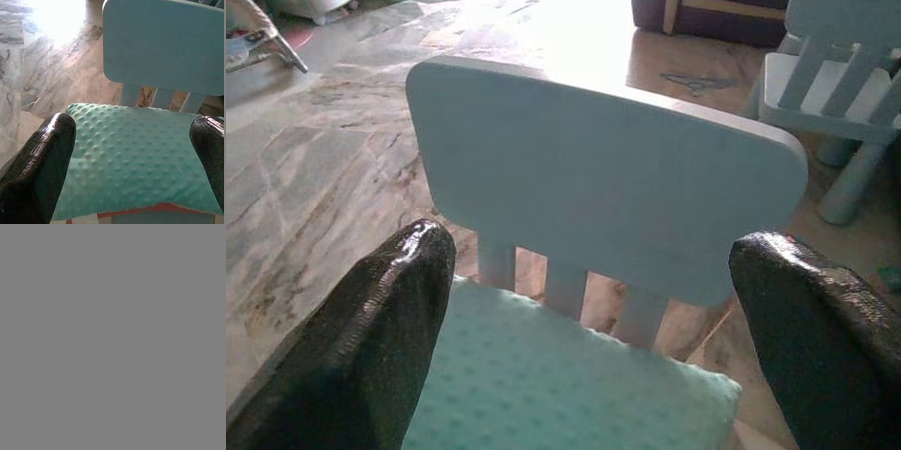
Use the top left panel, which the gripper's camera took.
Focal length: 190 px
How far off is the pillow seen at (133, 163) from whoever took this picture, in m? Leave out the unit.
0.342

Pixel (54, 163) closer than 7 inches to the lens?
Yes

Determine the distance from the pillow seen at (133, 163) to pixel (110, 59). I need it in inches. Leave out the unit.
8.9

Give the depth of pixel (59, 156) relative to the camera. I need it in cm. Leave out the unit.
7.9

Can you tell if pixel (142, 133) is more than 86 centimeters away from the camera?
No

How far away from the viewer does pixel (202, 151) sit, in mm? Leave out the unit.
90

